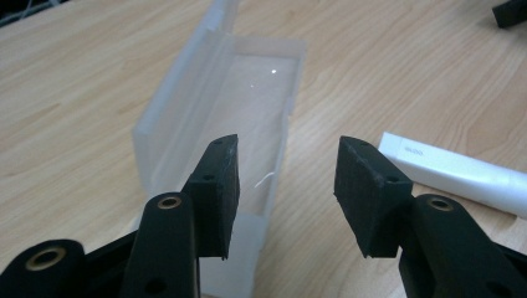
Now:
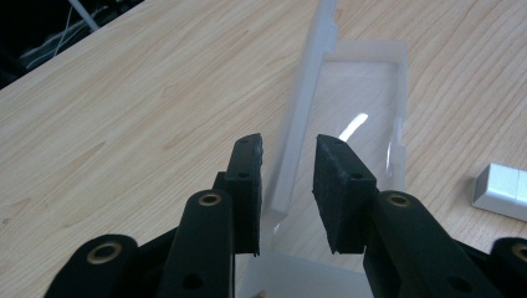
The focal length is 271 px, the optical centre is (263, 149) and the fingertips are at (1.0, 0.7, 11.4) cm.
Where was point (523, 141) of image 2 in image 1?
[415, 122]
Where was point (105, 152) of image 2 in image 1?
[58, 112]
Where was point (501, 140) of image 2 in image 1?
[400, 121]
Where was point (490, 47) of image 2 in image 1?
[404, 53]
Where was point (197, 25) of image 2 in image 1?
[163, 10]
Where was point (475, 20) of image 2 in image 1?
[397, 32]
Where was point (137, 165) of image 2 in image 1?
[90, 125]
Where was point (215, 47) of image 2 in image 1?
[179, 31]
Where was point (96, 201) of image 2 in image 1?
[45, 154]
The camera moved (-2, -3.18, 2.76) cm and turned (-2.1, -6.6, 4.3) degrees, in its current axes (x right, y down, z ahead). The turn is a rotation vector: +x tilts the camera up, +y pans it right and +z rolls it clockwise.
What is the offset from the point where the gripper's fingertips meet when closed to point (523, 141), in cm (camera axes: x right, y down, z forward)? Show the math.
In image 1: (415, 122)
Lens distortion: small
With the camera's turn undone = (415, 122) rotated by (2.1, 6.6, -4.3) degrees = (457, 96)
Disparity in x = 457 - 523 = -66 px
Pixels from centre = 457 - 263 = 194 px
Depth = (focal length * move right - pixels from centre * move ahead) / disparity = (271 * (-2) - 194 * 2.76) / (-66) = (-542 - 535.44) / (-66) = -1077.44 / (-66) = 16.3 cm
Right of the camera ≈ 15.8 cm
Down from the camera ≈ -0.5 cm
Offset = (right, down, depth) - fingertips = (15.8, -0.5, 16.3) - (1.0, 0.7, 11.4) = (14.8, -1.2, 4.9) cm
Is that point where the fingertips would close? no
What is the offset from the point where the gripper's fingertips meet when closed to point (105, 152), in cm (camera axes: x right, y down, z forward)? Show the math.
In image 1: (58, 112)
Lens distortion: small
With the camera's turn undone = (58, 112) rotated by (2.1, 6.6, -4.3) degrees = (100, 118)
Disparity in y = 118 - 152 = -34 px
Pixels from centre = 118 - 149 = -31 px
Depth = (focal length * move down - pixels from centre * move ahead) / disparity = (271 * (-3.18) - (-31) * 2.76) / (-34) = (-861.78 - (-85.56)) / (-34) = -776.22 / (-34) = 22.8 cm
Right of the camera ≈ -13.5 cm
Down from the camera ≈ 0.2 cm
Offset = (right, down, depth) - fingertips = (-13.5, 0.2, 22.8) - (1.0, 0.7, 11.4) = (-14.5, -0.5, 11.4) cm
Is that point where the fingertips would close? no
